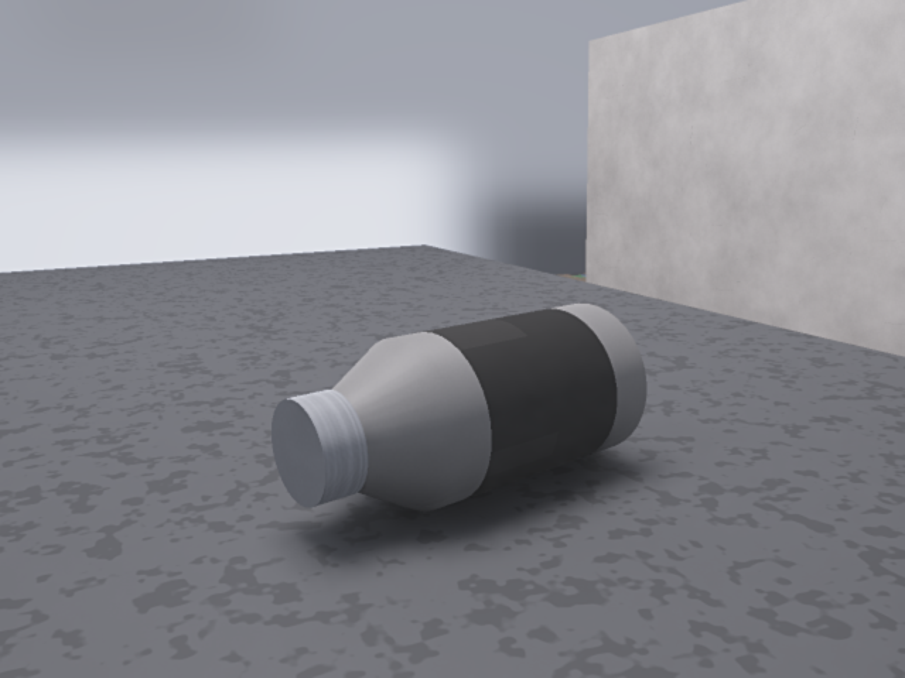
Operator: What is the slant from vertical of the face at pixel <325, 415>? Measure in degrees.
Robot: 53
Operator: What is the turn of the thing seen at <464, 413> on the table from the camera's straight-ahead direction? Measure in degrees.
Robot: 51
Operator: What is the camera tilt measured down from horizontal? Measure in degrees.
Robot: 12
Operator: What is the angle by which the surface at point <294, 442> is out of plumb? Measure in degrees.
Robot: 0
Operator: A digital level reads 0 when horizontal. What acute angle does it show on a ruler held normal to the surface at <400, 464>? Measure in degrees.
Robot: 10
